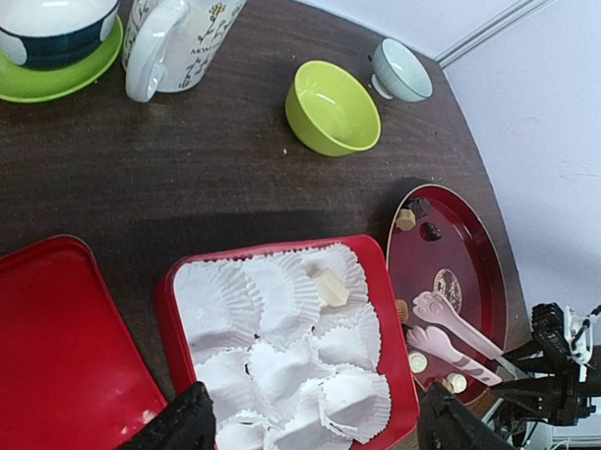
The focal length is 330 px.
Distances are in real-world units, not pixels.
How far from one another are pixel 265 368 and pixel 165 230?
0.13 metres

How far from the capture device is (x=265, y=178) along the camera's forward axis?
0.31m

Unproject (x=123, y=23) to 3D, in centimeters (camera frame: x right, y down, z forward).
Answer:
(-18.6, -21.1, 26.8)

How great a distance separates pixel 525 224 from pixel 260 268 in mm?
627

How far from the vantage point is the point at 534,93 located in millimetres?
558

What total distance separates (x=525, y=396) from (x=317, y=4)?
64.2cm

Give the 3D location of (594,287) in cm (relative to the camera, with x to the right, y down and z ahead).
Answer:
(59.3, 12.4, 47.5)

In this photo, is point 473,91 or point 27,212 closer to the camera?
point 27,212

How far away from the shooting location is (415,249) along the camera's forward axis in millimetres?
400

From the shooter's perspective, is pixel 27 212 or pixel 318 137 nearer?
pixel 27 212

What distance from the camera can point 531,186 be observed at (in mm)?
587

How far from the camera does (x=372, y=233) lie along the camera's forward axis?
0.37 meters

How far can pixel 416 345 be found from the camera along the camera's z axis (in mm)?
315

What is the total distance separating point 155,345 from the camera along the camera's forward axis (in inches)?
8.40

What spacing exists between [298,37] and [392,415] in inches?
18.63

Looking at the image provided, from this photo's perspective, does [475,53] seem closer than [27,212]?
No

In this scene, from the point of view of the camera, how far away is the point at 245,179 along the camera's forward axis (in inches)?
11.75

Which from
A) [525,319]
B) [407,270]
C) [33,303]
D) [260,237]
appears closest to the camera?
[33,303]

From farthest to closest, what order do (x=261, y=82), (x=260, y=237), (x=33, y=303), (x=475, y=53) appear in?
(x=475, y=53)
(x=261, y=82)
(x=260, y=237)
(x=33, y=303)

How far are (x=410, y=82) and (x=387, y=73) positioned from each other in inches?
3.17

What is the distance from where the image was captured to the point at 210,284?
0.23 m

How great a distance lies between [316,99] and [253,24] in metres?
0.14

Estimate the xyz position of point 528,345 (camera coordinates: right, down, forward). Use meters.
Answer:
(0.247, 0.130, 0.283)
